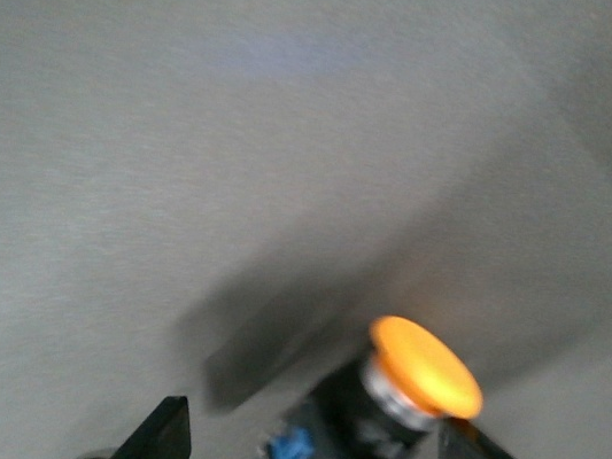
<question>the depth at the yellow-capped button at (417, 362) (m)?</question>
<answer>around 0.122 metres</answer>
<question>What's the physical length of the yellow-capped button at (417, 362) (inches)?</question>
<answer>around 1.5 inches</answer>
